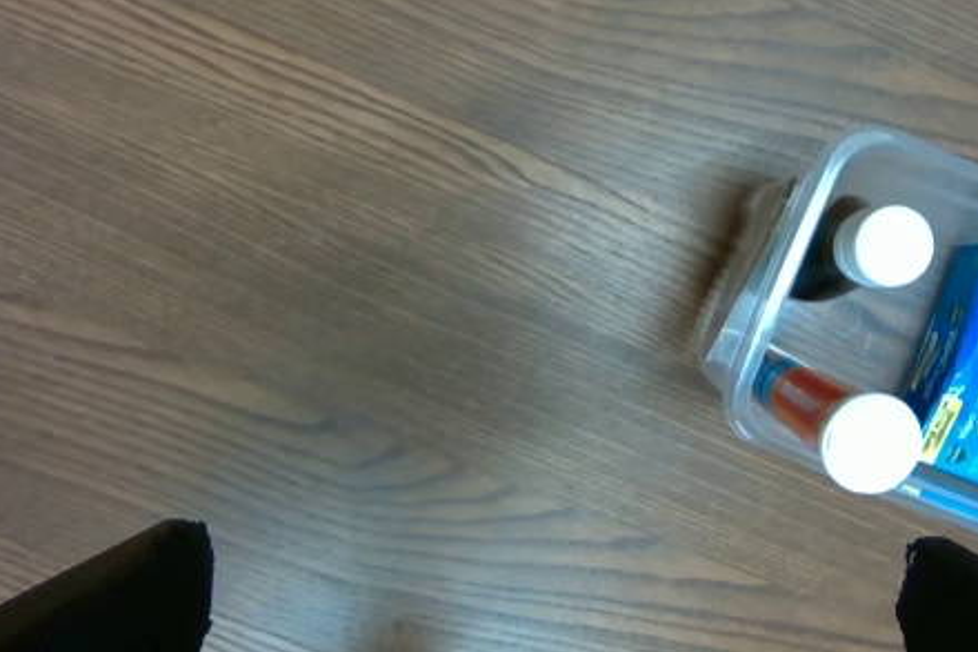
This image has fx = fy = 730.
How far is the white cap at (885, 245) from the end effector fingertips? 0.211 metres
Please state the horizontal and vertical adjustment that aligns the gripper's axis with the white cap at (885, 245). right 0.120 metres, then down 0.022 metres
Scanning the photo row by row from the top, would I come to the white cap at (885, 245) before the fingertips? yes
